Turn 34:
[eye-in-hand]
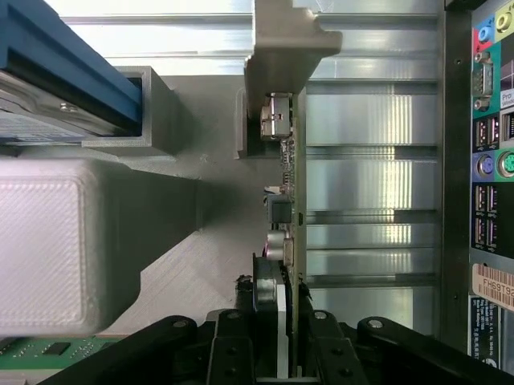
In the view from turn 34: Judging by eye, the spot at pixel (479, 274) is 17.0 cm from the camera.
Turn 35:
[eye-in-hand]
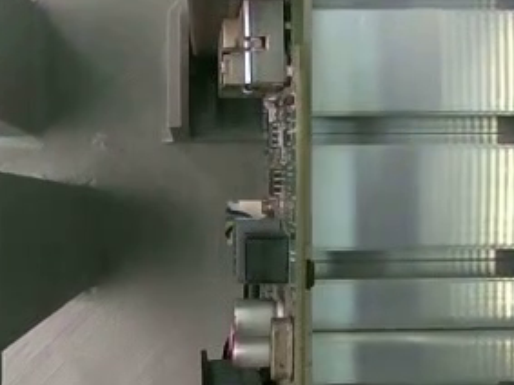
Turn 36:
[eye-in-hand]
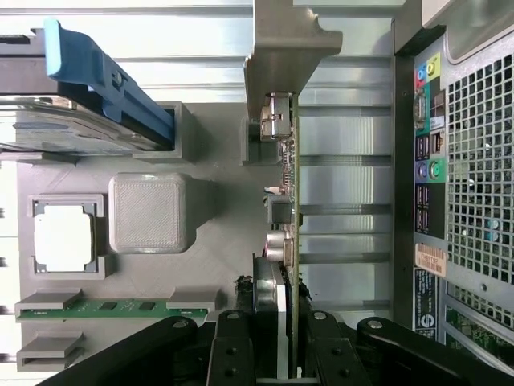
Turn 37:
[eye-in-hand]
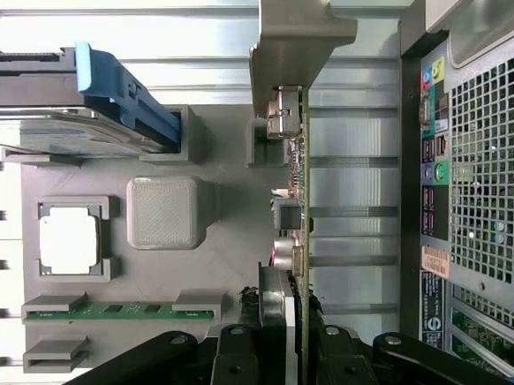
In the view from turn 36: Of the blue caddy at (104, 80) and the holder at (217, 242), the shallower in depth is the blue caddy.
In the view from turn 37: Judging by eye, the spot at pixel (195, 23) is 27.8 cm from the camera.
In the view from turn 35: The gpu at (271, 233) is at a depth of 13.3 cm.
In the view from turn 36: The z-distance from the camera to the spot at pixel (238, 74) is 25.2 cm.
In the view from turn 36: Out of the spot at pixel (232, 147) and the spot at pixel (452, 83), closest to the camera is the spot at pixel (452, 83).
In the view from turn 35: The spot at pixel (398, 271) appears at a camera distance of 21.4 cm.
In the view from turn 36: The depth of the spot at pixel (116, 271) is 24.9 cm.
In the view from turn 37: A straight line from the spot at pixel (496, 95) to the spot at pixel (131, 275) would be 27.0 cm long.
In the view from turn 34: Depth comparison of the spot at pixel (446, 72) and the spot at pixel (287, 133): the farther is the spot at pixel (446, 72).
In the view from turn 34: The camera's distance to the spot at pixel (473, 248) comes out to 17.4 cm.
